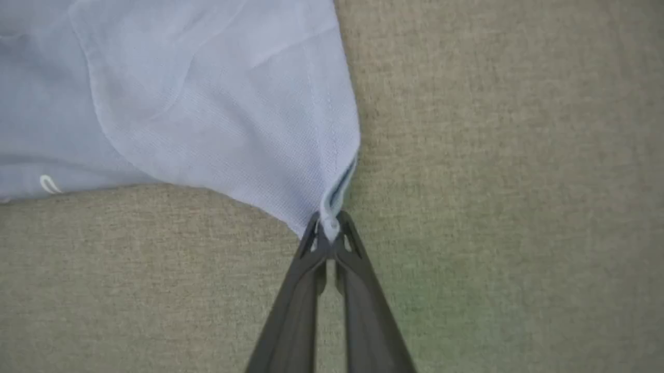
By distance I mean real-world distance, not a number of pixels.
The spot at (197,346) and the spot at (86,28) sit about 6.5 in from each other.
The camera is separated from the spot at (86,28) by 4.7 in.
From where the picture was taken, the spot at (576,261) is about 4.2 in away.
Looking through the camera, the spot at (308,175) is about 4.3 in away.
